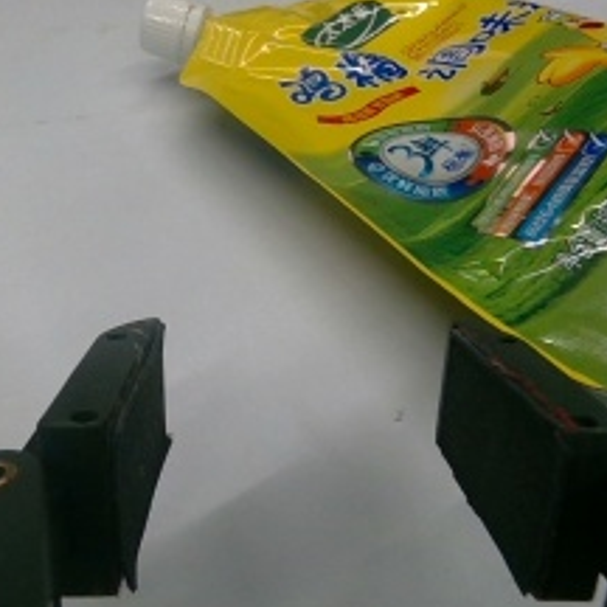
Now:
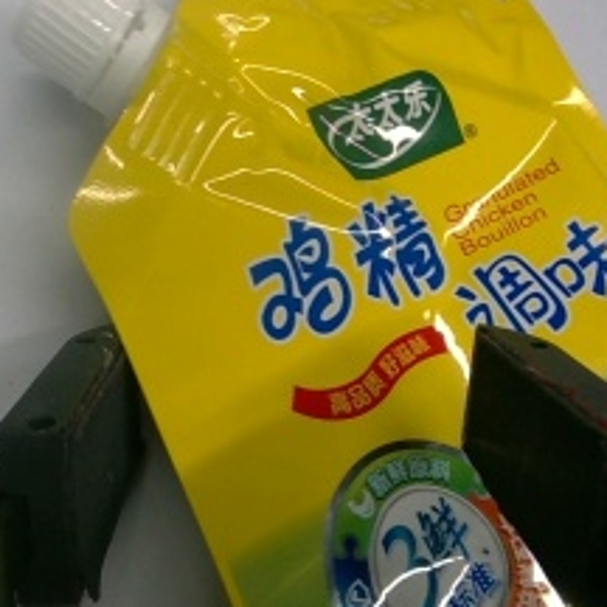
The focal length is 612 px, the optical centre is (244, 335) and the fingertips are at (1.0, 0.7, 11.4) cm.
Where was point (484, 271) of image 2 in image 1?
[431, 58]
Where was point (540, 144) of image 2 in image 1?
[453, 4]
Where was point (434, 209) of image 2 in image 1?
[392, 51]
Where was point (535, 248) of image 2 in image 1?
[461, 37]
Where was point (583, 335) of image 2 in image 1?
[497, 47]
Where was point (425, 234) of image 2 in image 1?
[389, 60]
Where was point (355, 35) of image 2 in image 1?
[316, 4]
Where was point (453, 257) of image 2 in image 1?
[411, 63]
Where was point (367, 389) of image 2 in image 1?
[364, 113]
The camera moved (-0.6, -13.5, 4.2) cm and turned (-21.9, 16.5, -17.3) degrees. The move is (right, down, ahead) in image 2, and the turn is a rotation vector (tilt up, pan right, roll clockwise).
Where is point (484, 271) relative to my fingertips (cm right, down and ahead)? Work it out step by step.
In image 1: (431, 58)
Lens distortion: small
Without the rotation = (431, 58) rotated by (21.9, -16.5, 17.3) degrees = (401, -197)
Shift in y = -197 - 271 = -468 px
Pixels from centre = -197 - 335 = -532 px
Depth = (focal length * move down - pixels from centre * move ahead) / shift = (612 * (-13.5) - (-532) * 4.2) / (-468) = (-8262 - (-2234.4)) / (-468) = -6027.6 / (-468) = 12.9 cm
Right of the camera = (x - centre x) * depth / focal length = (484 - 244) * 12.9 / 612 = 5.1 cm
Down from the camera = (y - centre y) * depth / focal length = (271 - 335) * 12.9 / 612 = -1.3 cm
Offset = (right, down, depth) - fingertips = (5.1, -1.3, 12.9) - (1.0, 0.7, 11.4) = (4.1, -2.0, 1.5) cm
Between the fingers? no
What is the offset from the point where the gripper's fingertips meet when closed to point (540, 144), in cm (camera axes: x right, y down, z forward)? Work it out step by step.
In image 1: (453, 4)
Lens distortion: small
Without the rotation = (453, 4) rotated by (21.9, -16.5, 17.3) degrees = (451, -259)
Shift in y = -259 - 144 = -403 px
Pixels from centre = -259 - 335 = -594 px
Depth = (focal length * move down - pixels from centre * move ahead) / shift = (612 * (-13.5) - (-594) * 4.2) / (-403) = (-8262 - (-2494.8)) / (-403) = -5767.2 / (-403) = 14.3 cm
Right of the camera = (x - centre x) * depth / focal length = (540 - 244) * 14.3 / 612 = 6.9 cm
Down from the camera = (y - centre y) * depth / focal length = (144 - 335) * 14.3 / 612 = -4.5 cm
Offset = (right, down, depth) - fingertips = (6.9, -4.5, 14.3) - (1.0, 0.7, 11.4) = (5.9, -5.2, 2.9) cm
Between the fingers? no
